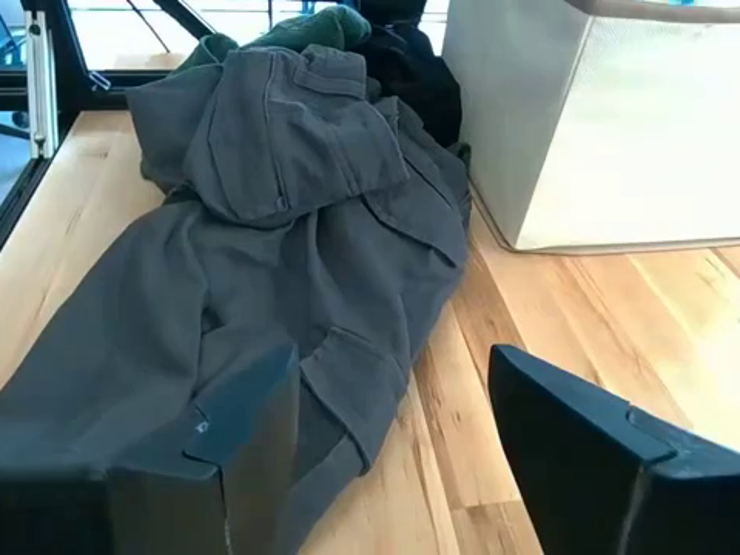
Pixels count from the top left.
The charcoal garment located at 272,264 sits 37.6cm from the camera.
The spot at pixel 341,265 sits 37.3cm from the camera.
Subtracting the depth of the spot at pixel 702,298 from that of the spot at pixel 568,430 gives -34.2cm.
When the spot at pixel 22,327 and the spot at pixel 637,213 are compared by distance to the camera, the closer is the spot at pixel 22,327.
